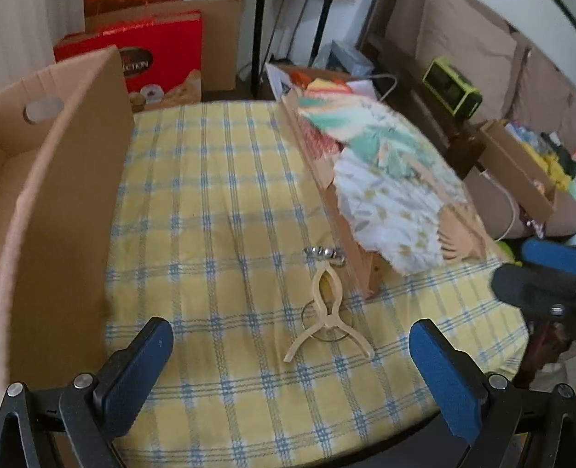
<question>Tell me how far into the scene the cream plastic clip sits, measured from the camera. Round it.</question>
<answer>8 inches.</answer>
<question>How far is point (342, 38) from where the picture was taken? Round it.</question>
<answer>37 inches.</answer>
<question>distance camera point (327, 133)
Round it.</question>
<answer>11 inches.</answer>
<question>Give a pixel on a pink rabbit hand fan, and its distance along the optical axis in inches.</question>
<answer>No pink rabbit hand fan visible.</answer>
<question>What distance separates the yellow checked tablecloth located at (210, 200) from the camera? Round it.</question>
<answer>10 inches.</answer>
